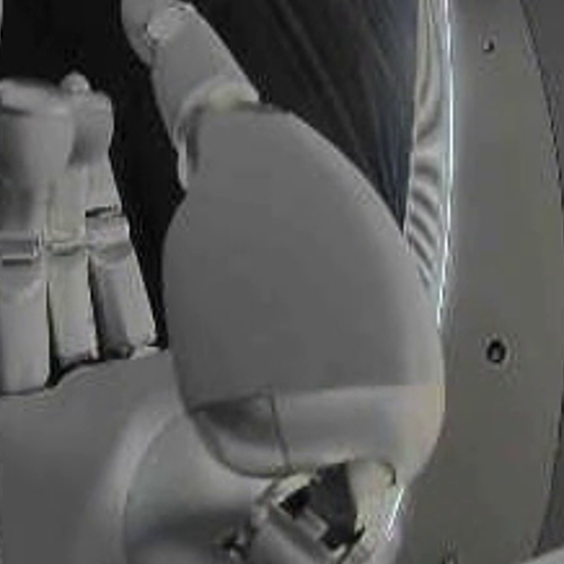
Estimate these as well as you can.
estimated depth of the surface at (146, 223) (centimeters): 57.3
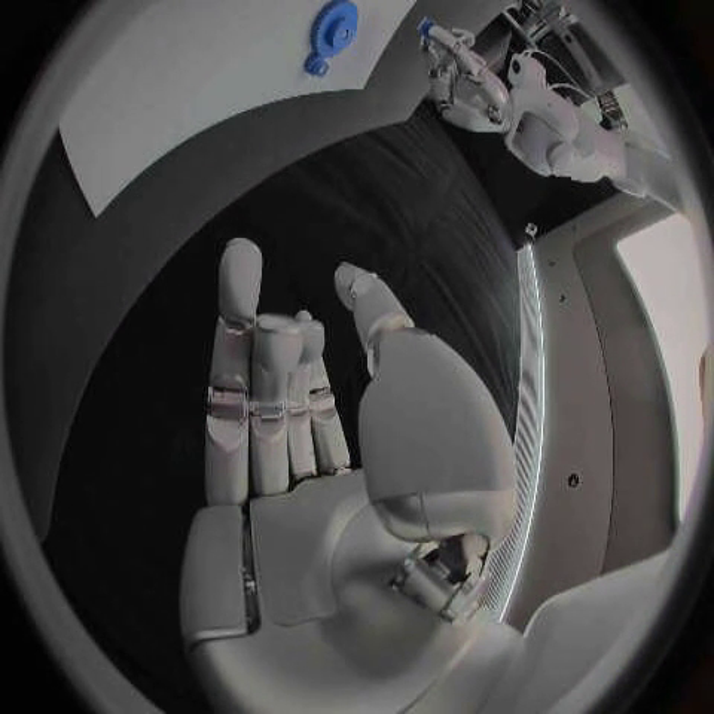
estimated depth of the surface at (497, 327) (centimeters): 116.1
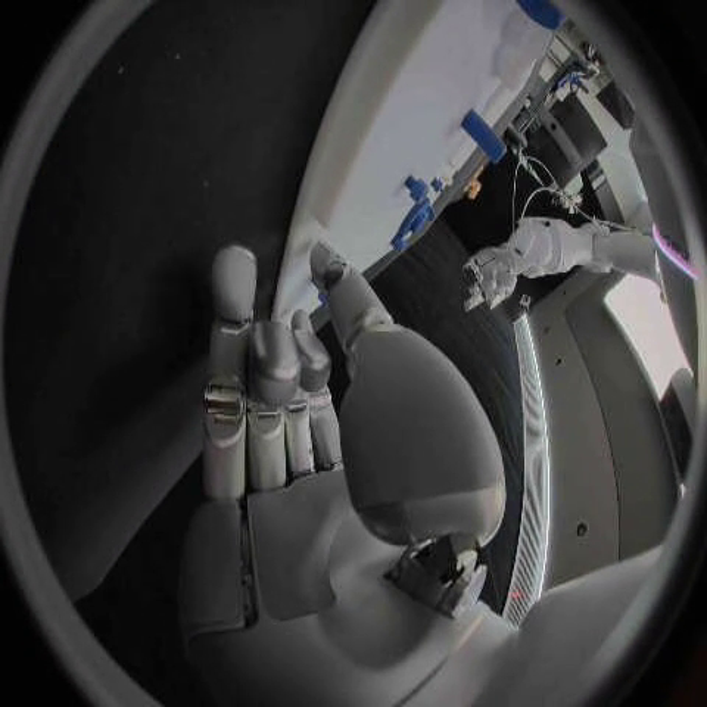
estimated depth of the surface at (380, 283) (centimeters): 107.8
